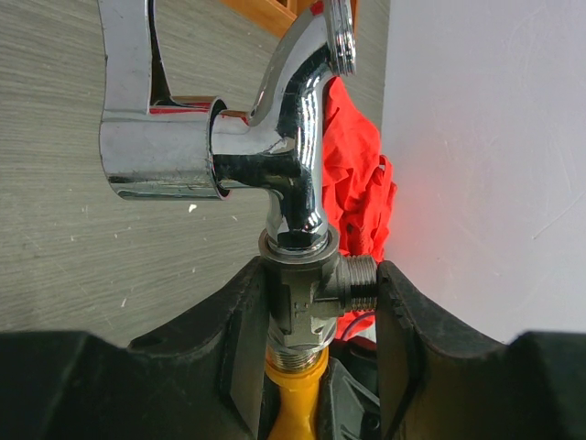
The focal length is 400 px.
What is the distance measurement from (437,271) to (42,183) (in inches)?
27.92

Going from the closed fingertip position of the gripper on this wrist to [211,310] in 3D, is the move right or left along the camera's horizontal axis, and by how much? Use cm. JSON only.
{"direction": "left", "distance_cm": 2.9}

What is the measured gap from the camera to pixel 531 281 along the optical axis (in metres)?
0.704

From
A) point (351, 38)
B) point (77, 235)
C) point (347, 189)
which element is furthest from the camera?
point (347, 189)

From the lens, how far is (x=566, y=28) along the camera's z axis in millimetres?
638

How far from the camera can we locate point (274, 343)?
0.140 metres

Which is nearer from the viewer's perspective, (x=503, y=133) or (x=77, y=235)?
(x=77, y=235)

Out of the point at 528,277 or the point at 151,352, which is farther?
the point at 528,277

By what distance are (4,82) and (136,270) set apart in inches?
6.47

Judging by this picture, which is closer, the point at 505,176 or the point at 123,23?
the point at 123,23

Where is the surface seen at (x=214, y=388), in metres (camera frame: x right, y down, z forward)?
(-0.014, 0.030, 0.071)

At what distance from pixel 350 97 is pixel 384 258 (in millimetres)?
360

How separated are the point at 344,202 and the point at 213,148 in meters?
0.557

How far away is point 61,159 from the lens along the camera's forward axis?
28.7 cm

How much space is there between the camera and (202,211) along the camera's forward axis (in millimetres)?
408

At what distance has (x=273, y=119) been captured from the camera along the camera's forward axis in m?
0.098

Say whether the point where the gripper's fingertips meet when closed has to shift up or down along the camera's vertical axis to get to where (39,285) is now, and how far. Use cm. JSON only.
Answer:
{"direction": "down", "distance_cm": 2.6}

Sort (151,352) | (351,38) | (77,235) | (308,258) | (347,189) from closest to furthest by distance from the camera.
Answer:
(151,352) < (351,38) < (308,258) < (77,235) < (347,189)

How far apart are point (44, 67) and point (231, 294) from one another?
9.90 inches

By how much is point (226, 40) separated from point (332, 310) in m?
0.361

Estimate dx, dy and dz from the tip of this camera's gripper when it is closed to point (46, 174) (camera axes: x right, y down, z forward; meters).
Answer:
(-0.176, -0.049, 0.131)

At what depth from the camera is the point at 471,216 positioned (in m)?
0.751

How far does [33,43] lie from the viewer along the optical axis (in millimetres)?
265

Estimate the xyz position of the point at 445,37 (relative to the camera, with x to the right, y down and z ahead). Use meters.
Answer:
(0.296, -0.354, 0.744)

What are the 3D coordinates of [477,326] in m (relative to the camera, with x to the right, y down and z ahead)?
(0.371, 0.214, 0.763)

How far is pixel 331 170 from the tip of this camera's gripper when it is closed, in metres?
0.453

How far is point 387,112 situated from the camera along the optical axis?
817 mm
